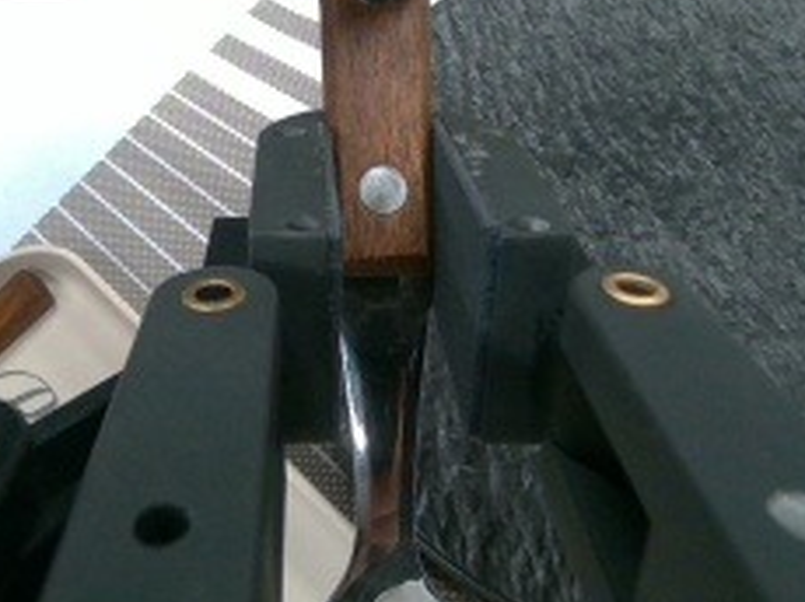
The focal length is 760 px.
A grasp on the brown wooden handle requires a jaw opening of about 11 mm.
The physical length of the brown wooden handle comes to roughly 30 mm.
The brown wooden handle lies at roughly 86 mm from the camera.
